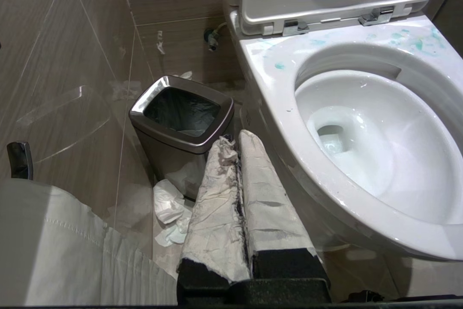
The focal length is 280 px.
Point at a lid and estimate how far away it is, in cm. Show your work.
Pixel: (291, 17)
Endpoints: (240, 18), (391, 18)
Apparent size = 391 - 240 = 151 px
Actual size ≈ 33.3 cm
Depth = focal length · actual size / apparent size = 280 · 33.3 / 151 = 61.7 cm
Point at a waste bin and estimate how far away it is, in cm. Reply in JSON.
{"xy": [180, 115], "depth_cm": 82.9}
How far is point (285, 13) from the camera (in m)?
0.574
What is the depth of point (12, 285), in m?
0.163
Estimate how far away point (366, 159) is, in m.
0.636
